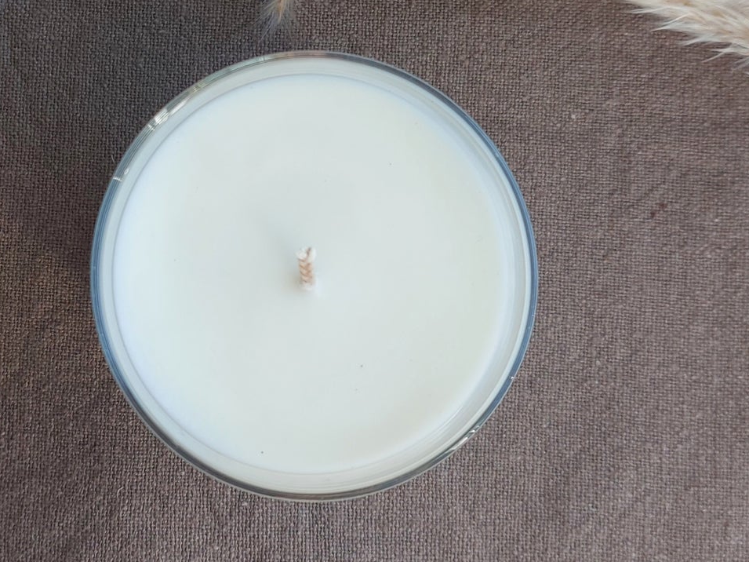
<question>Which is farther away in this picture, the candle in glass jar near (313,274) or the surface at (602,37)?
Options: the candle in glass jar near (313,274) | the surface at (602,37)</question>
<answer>the surface at (602,37)</answer>
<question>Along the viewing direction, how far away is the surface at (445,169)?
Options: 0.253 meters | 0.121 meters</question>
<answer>0.253 meters</answer>
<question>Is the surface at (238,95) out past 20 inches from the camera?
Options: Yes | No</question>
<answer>No</answer>
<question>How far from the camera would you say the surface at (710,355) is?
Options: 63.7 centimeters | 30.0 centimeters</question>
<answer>30.0 centimeters</answer>
